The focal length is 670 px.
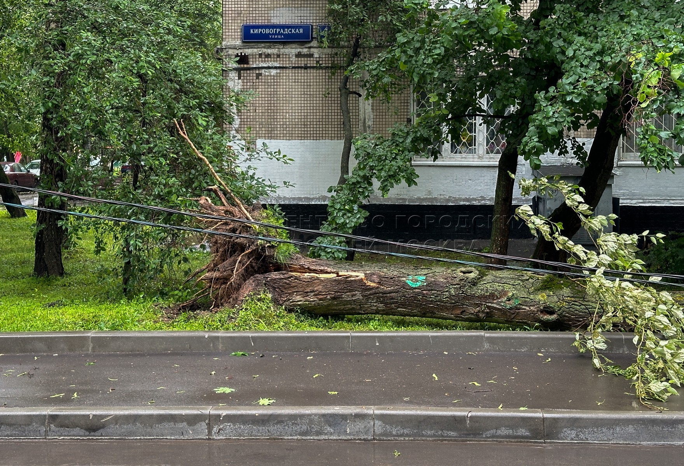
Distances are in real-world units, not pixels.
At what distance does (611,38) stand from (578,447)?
4.57m

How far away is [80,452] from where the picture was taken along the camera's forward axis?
5086 millimetres

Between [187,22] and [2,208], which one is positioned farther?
[2,208]

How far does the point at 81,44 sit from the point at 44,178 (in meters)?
2.16

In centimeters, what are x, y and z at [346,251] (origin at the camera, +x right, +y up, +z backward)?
(7, -28, -1050)

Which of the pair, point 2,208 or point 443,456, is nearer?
point 443,456

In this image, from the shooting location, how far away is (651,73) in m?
6.81

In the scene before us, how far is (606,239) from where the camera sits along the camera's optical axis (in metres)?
6.86

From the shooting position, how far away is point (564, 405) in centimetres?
568

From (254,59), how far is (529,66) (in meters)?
6.82

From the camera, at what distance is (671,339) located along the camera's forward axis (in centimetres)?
618

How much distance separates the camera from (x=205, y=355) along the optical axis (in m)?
7.16

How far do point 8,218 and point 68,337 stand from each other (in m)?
13.1

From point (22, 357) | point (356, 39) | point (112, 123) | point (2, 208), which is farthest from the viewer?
point (2, 208)

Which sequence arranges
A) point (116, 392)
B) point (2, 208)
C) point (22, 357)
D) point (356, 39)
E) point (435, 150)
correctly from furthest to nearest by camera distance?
point (2, 208)
point (356, 39)
point (435, 150)
point (22, 357)
point (116, 392)

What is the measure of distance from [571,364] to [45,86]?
731 centimetres

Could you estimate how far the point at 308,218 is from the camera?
14.2 meters

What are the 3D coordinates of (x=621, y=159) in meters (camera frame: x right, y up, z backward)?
(5.82, 1.54, -13.95)

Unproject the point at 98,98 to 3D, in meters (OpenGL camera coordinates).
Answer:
(-3.18, 1.77, -8.80)

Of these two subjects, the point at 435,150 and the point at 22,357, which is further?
the point at 435,150

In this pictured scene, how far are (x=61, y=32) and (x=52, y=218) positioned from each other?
2914 mm

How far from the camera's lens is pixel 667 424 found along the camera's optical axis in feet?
17.2

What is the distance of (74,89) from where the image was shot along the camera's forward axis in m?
8.79
